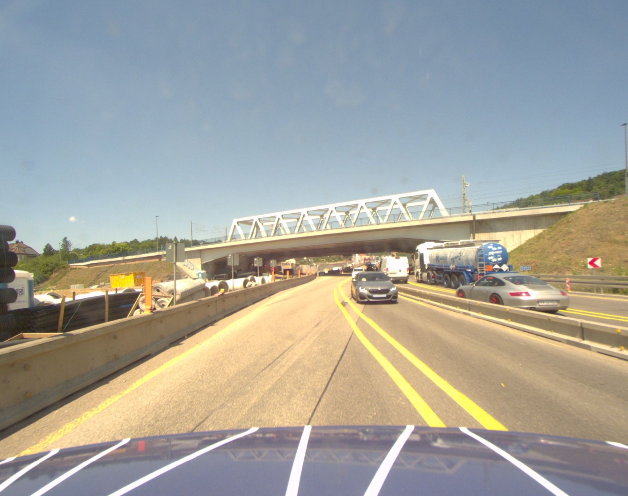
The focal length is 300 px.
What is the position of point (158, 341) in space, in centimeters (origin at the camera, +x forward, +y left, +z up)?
(601, 321, -192)

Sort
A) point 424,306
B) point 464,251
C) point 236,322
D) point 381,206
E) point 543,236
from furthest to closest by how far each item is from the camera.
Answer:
point 381,206 → point 543,236 → point 464,251 → point 424,306 → point 236,322

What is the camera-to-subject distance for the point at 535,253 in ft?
99.9

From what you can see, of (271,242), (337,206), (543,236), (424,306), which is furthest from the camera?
(337,206)

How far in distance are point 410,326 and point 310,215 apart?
2866 inches

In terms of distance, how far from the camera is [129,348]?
16.5 feet

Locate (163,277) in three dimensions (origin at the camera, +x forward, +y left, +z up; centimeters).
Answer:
(5701, 2901, -577)

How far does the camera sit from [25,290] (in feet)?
36.0

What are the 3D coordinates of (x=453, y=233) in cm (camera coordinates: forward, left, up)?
(4211, -1899, 189)

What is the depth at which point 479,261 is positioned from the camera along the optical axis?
1778 centimetres

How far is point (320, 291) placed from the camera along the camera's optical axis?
22137 millimetres

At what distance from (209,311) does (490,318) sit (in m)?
8.14

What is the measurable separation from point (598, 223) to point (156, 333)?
38.3 m

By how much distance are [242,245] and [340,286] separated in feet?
116

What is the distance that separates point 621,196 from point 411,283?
24.2 metres

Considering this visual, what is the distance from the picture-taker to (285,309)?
42.8 ft

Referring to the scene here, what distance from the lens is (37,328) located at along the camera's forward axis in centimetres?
696

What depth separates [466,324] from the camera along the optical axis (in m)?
8.72

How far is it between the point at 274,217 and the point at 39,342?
7459cm

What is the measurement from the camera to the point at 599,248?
25894mm

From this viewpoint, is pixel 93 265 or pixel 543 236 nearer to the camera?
pixel 543 236

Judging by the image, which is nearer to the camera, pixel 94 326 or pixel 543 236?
pixel 94 326

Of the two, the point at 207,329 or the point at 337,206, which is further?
the point at 337,206
